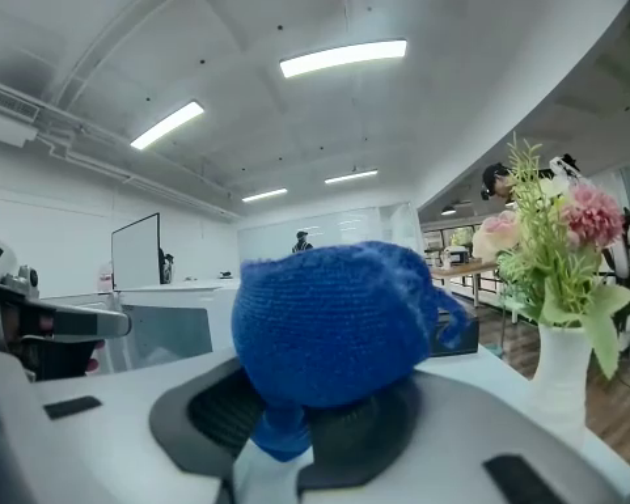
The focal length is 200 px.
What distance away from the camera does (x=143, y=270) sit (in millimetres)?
1746

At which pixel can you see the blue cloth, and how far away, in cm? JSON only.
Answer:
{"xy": [334, 317], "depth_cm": 7.0}

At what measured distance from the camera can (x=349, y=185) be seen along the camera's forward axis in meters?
5.565

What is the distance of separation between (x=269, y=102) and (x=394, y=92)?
7.539ft

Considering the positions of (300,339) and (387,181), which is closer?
(300,339)

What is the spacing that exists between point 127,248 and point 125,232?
0.766ft

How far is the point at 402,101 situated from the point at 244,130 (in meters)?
3.225

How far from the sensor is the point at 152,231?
172.2 cm

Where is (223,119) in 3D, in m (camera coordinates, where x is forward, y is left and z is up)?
(3.014, 1.642, 2.492)

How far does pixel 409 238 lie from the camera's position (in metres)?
5.391

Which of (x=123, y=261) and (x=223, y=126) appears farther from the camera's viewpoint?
(x=223, y=126)

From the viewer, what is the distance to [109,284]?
2.238 m

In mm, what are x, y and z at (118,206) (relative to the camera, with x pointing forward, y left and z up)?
(2526, 3556, 841)

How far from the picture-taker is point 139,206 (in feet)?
9.824

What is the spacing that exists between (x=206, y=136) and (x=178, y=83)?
147.5 centimetres

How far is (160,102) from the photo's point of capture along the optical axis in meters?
2.101

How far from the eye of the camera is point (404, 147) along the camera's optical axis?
15.503ft

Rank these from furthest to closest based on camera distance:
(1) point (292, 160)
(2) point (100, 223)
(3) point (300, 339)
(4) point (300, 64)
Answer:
(1) point (292, 160), (2) point (100, 223), (4) point (300, 64), (3) point (300, 339)
